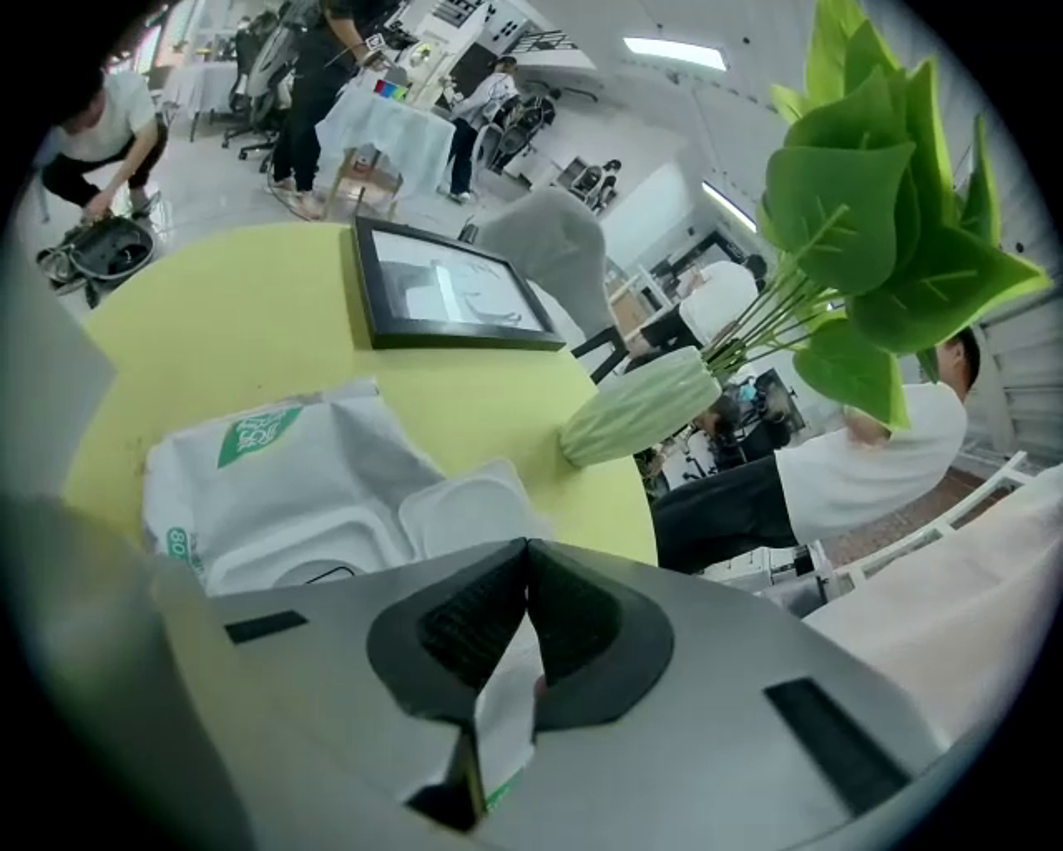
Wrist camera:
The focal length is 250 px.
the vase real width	6 centimetres.
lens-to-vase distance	16 centimetres.
